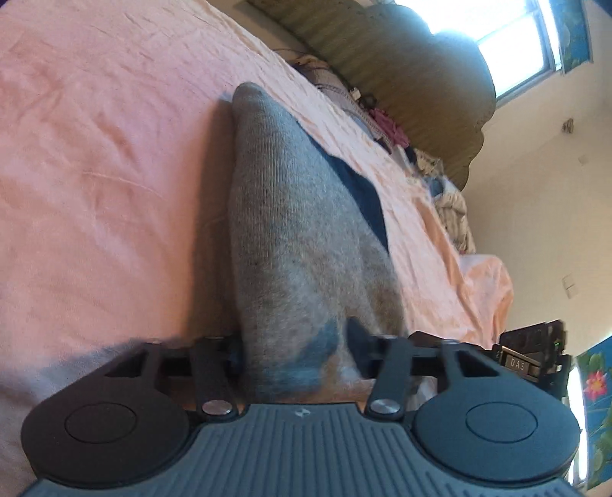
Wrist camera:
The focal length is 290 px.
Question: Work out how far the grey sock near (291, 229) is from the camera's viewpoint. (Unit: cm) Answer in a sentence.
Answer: The estimated depth of the grey sock near (291, 229) from the camera is 13.9 cm.

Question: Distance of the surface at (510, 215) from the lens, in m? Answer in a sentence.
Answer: The distance between the lens and the surface at (510, 215) is 1.848 m.

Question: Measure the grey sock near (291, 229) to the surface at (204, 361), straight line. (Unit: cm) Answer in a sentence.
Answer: As the crow flies, the grey sock near (291, 229) to the surface at (204, 361) is 7.8 cm.

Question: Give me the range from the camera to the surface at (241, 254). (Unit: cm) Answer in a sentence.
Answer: Measured from the camera, the surface at (241, 254) is 12.9 cm away.

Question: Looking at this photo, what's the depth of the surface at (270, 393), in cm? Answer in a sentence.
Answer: Looking through the camera, the surface at (270, 393) is about 9.8 cm away.

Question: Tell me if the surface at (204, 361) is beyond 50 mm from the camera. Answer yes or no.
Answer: yes

